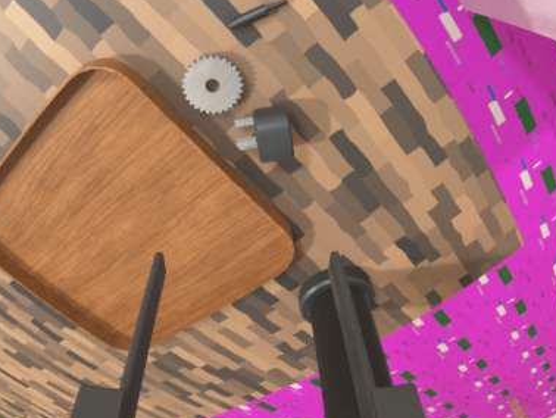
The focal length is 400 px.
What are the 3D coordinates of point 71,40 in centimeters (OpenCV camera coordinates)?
(-17.5, -13.9, 28.7)

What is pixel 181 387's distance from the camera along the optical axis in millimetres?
586

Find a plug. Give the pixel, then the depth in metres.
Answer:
(268, 134), 0.312 metres

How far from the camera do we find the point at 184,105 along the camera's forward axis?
0.33 metres

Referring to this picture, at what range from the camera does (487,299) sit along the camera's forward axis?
1707mm

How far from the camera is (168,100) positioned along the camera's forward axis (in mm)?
328

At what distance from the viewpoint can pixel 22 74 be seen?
0.30 metres

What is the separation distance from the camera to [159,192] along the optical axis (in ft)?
1.23

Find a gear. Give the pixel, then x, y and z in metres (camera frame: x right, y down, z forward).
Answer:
(218, 72), at (-0.047, -0.108, 0.306)

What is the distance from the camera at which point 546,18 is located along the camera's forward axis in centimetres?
61.7

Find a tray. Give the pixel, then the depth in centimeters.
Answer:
(122, 209), 38.4 centimeters

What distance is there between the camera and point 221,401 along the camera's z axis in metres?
0.61
